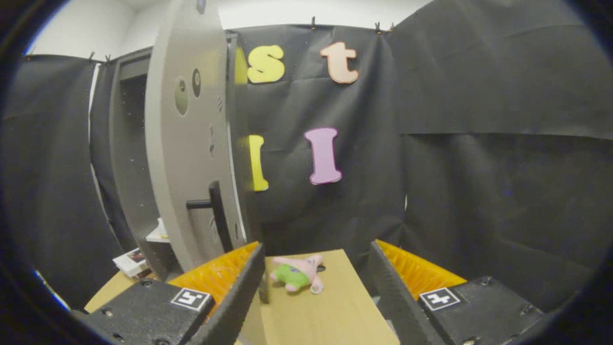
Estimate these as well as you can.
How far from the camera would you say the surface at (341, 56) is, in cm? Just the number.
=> 94.7
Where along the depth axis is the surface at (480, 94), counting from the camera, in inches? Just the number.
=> 20.2
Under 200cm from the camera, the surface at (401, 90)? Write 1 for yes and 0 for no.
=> 1
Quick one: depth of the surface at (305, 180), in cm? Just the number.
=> 105.7
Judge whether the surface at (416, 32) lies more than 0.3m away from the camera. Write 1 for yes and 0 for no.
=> 1
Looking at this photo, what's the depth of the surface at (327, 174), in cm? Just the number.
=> 105.7
